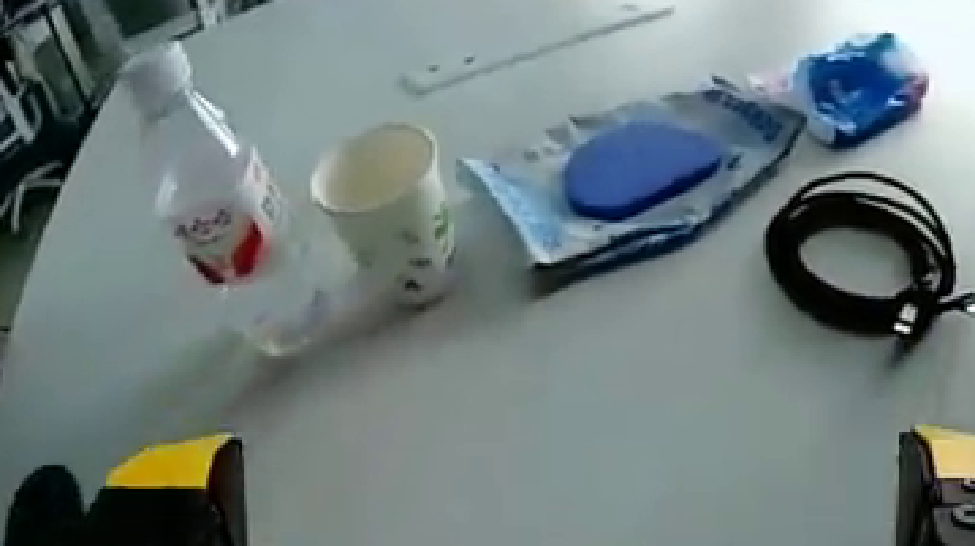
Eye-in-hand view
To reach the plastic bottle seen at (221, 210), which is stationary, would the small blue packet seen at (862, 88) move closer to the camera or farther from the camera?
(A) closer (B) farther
A
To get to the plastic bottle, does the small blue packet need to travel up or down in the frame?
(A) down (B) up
A
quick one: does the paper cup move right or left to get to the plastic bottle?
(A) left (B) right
A
